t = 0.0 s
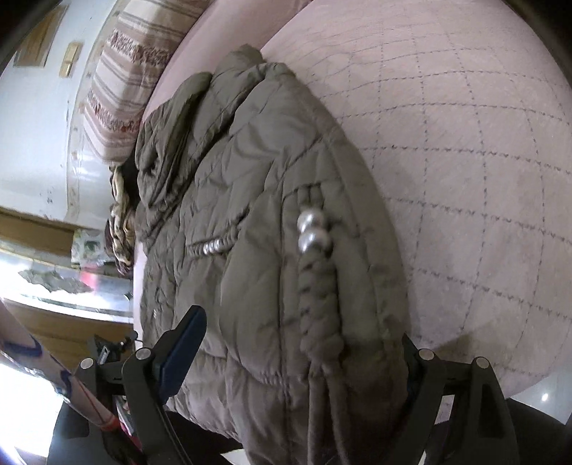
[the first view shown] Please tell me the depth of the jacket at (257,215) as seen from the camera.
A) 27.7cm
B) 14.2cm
B)
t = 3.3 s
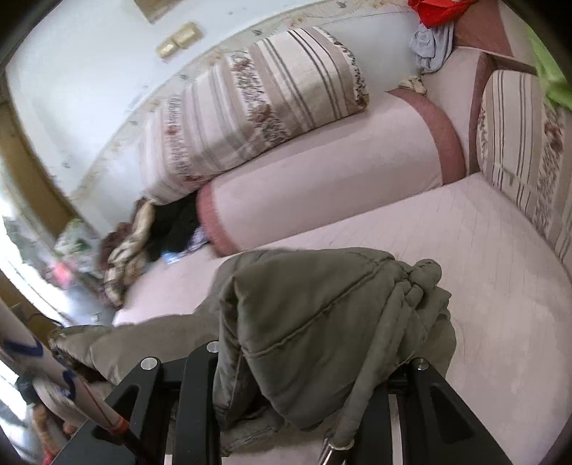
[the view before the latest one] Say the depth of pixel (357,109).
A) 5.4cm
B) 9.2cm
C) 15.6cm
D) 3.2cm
C)
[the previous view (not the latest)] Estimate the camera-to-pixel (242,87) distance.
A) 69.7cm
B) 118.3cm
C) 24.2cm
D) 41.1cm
C)
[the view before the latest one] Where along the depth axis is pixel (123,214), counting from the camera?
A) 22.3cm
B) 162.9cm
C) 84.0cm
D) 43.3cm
C)
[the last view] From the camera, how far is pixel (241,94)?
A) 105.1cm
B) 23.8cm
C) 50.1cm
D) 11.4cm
C)
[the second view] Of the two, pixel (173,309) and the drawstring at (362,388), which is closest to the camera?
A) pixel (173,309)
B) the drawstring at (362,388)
B)
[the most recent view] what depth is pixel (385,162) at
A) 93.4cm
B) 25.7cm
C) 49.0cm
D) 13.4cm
C)
